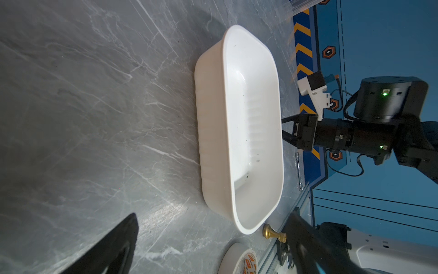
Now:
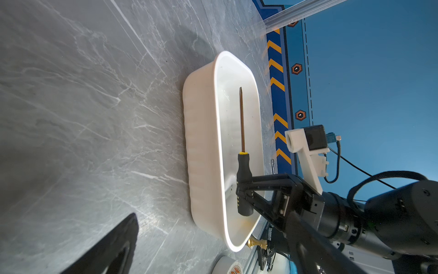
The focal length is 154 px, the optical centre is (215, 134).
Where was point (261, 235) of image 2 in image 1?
[282, 229]
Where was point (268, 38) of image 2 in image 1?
[296, 21]
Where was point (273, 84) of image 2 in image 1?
[300, 71]
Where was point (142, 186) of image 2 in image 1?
[153, 160]
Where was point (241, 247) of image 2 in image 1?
[253, 230]
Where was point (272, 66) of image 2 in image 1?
[299, 52]
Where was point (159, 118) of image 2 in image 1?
[170, 97]
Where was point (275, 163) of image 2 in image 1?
[300, 157]
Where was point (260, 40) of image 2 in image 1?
[285, 23]
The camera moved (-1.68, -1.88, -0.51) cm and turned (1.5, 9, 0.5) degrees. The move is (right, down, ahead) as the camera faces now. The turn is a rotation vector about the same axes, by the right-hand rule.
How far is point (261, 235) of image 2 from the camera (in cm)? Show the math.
In image 1: (282, 229)
Lens distortion: small, but non-square pixels can throw off triangulation
Depth by eye ≈ 47.2 cm
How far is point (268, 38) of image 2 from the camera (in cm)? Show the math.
In image 1: (296, 21)
Lens distortion: small, but non-square pixels can throw off triangulation
Depth by eye ≈ 77.3 cm
